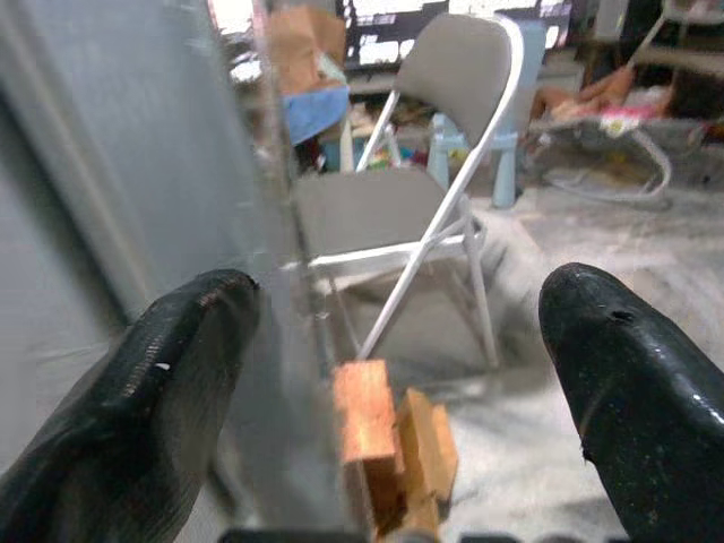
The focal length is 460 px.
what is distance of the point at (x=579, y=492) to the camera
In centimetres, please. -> 84.8 centimetres
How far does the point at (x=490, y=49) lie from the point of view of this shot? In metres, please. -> 0.764 metres
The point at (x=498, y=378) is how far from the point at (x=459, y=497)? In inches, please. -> 11.7 inches
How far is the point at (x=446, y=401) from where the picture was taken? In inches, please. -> 40.3 inches
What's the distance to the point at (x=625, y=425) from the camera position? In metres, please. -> 0.071 metres
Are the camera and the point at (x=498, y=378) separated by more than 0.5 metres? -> yep
